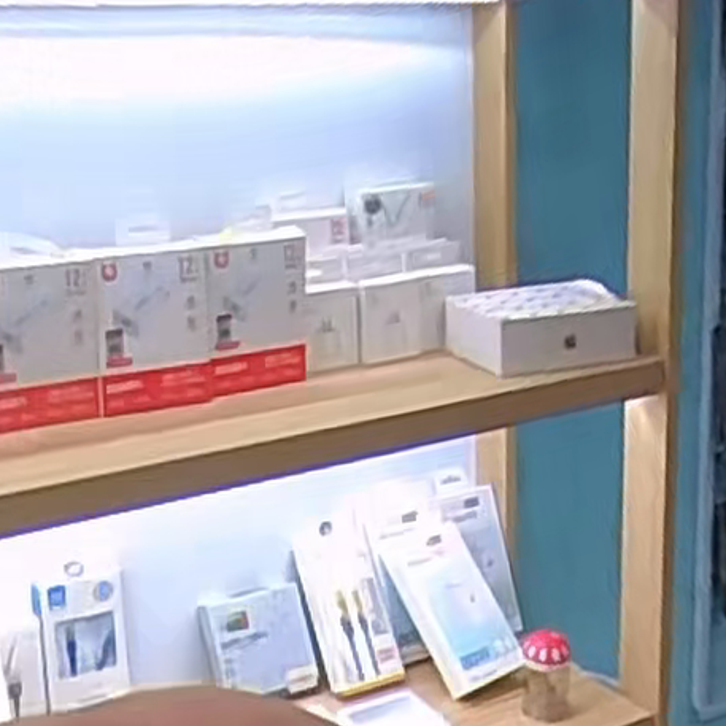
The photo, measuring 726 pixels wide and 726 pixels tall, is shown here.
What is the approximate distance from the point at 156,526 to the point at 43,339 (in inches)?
11.00

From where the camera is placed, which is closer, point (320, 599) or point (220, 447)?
point (220, 447)

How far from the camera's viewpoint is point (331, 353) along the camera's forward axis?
1.099 meters

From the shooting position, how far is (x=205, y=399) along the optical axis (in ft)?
3.392

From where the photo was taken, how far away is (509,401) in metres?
1.039

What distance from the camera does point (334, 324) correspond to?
1.101 meters

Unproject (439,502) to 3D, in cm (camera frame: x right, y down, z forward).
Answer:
(8.6, 15.9, 133.7)

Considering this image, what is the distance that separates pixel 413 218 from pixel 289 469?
407mm

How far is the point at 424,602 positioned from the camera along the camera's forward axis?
4.167 feet

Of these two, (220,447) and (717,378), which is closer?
(220,447)

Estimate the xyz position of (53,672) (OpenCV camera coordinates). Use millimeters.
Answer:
(-308, 308, 1142)

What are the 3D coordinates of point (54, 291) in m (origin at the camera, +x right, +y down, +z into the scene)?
(-0.250, -0.058, 0.930)

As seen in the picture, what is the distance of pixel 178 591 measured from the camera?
1.217 meters

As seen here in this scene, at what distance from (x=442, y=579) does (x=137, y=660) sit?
0.337 meters

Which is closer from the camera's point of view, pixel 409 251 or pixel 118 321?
pixel 118 321

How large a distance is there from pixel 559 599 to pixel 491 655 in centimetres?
26.2

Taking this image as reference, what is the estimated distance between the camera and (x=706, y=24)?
1445mm

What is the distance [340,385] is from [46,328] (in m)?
0.284

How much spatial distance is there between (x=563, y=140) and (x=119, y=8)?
57.4 centimetres

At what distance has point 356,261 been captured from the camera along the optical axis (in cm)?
115.0

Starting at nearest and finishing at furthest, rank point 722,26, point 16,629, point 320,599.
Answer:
point 16,629
point 320,599
point 722,26

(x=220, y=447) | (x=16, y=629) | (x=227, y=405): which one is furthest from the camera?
(x=16, y=629)

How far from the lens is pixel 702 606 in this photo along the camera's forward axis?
163.7cm
